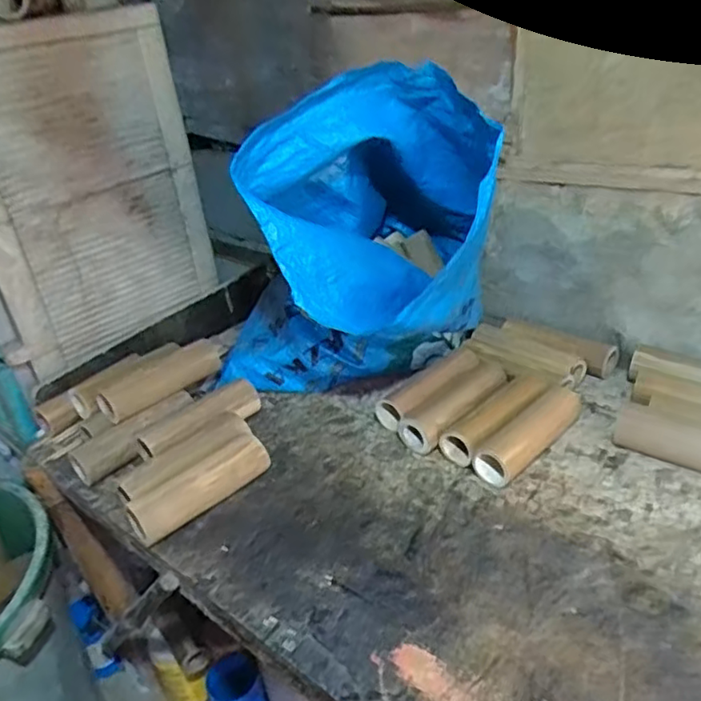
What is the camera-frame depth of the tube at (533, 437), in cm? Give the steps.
Edges: (479, 477), (577, 393)
True size parallel to the image plane ~ 16.7 cm
Size in pixels = sqrt((577 - 479)**2 + (477 - 393)**2) = 129 px
Focal length ~ 630 px
Distance from the camera = focal length * true size / size in pixels = 630 * 16.7 / 129 = 81.6 cm
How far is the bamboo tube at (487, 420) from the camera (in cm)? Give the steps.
Edges: (447, 459), (533, 374)
True size parallel to the image plane ~ 16.1 cm
Size in pixels = sqrt((533 - 447)**2 + (459 - 374)**2) = 121 px
Distance from the camera = focal length * true size / size in pixels = 630 * 16.1 / 121 = 83.8 cm
